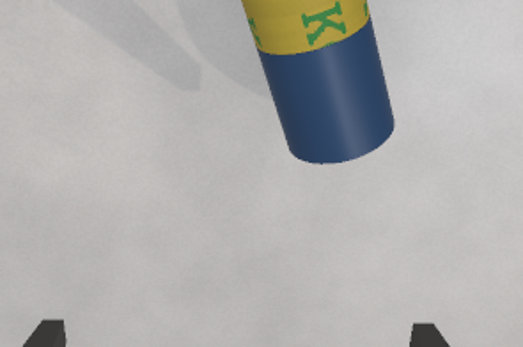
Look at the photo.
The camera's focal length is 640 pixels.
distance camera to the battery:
5.0 in.
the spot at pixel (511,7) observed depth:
6.1 in.
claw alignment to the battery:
Right: 0.6 in, up: 2.6 in.
